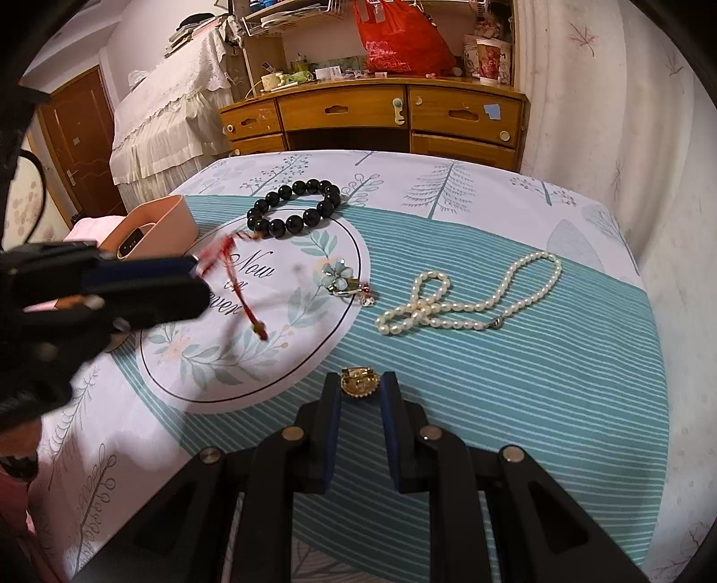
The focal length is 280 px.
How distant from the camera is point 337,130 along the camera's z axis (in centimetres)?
81.6

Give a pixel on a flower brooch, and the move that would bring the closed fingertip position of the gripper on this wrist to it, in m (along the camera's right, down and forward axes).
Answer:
(342, 280), offset (-0.013, -0.055, 0.048)

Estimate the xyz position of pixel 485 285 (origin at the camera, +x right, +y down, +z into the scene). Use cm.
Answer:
(8.1, -1.5, 16.5)

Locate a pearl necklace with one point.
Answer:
(469, 307)

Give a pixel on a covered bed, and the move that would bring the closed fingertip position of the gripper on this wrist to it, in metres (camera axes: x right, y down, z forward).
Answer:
(170, 117), offset (-0.958, -1.002, 0.745)

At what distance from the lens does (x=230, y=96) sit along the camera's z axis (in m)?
0.92

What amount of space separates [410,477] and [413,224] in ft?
0.62

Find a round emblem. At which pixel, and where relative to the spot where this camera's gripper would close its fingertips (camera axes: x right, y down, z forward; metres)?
[360,382], offset (-0.001, -0.001, 0.002)

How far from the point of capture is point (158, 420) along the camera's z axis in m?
0.13

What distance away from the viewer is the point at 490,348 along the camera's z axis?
137 mm

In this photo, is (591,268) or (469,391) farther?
(591,268)

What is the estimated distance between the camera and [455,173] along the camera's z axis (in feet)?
0.88

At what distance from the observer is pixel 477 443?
0.355ft

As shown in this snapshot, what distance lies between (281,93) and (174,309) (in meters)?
1.03

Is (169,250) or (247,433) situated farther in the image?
(169,250)

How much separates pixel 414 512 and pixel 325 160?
374 millimetres

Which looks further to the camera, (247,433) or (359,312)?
(359,312)

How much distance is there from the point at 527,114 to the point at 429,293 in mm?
764

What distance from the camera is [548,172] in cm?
38.1

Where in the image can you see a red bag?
(398, 40)

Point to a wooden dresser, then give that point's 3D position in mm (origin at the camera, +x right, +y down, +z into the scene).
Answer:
(371, 117), at (36, -613, 725)

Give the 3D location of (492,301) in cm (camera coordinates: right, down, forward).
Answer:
(7.9, -0.5, 15.2)

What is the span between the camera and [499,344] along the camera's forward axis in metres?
0.14
